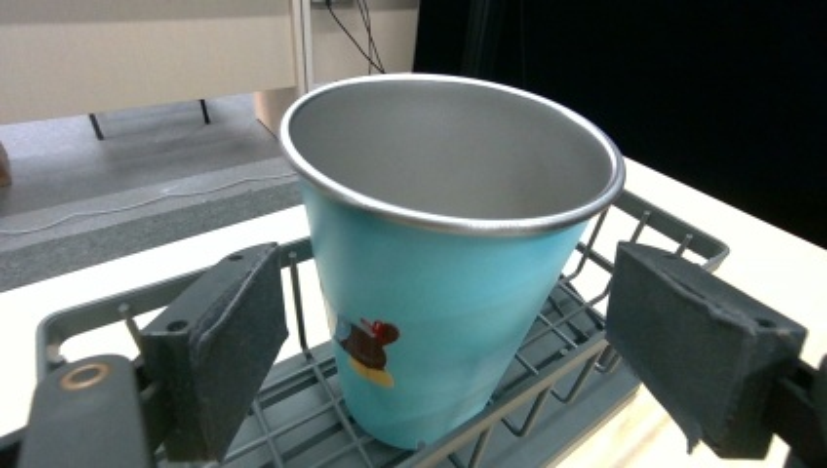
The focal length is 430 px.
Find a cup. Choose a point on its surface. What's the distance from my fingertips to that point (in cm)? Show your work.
Where the fingertips would meet: at (449, 262), depth ≈ 11.4 cm
Cup: at (439, 293), depth ≈ 9.5 cm
Ahead = object depth - fingertip depth = 9.5 - 11.4 = -1.9 cm
Right of the fingertips ≈ -0.4 cm
Down from the fingertips ≈ 0.6 cm
Distance = √(ahead² + right² + down²) = √((-1.9)² + (-0.4)² + 0.6²) = 2.0 cm
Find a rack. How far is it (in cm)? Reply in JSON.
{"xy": [671, 229], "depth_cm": 19.2}
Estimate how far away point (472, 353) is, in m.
0.114
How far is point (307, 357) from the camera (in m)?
0.192
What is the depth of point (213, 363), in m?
0.068
